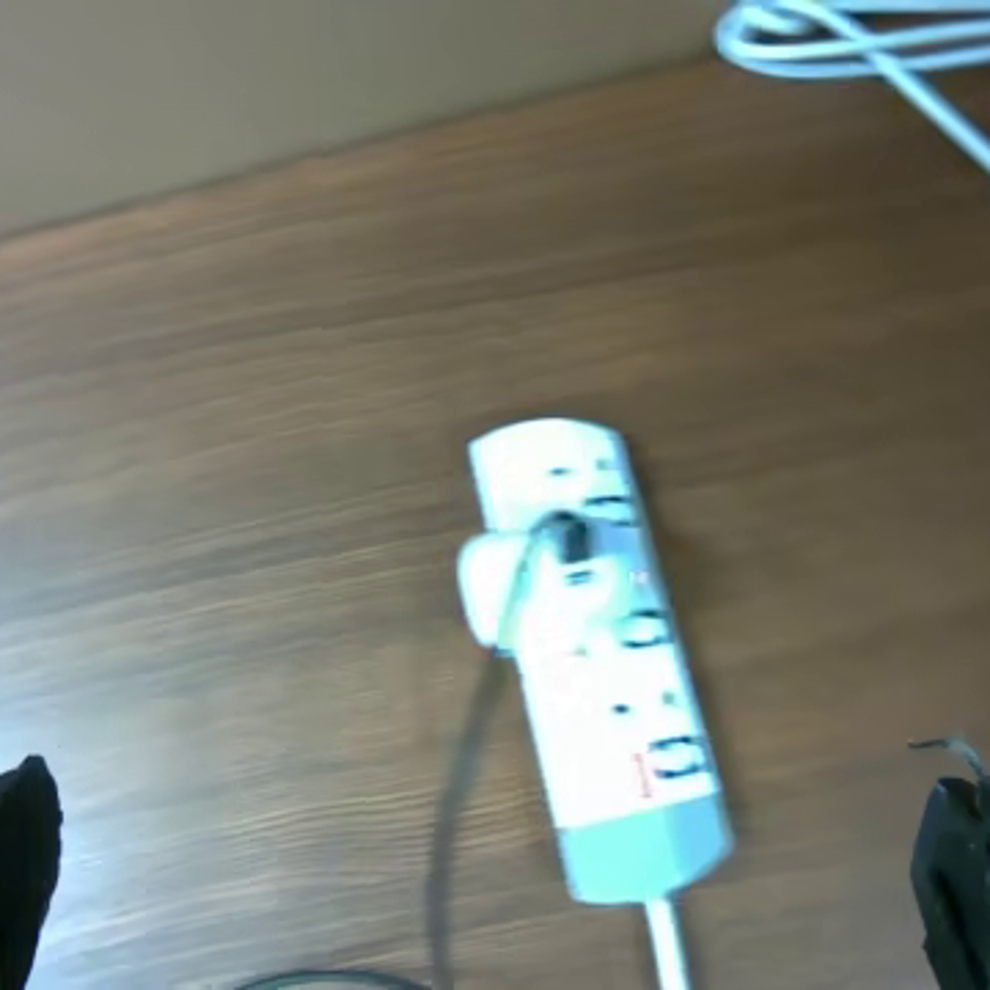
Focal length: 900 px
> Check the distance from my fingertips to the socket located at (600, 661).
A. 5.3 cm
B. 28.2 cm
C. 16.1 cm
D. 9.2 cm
B
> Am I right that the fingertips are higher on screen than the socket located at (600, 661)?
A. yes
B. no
B
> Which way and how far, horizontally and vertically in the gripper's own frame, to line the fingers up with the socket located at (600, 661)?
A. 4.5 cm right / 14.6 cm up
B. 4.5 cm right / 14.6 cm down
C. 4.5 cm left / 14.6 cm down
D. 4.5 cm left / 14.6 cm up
B
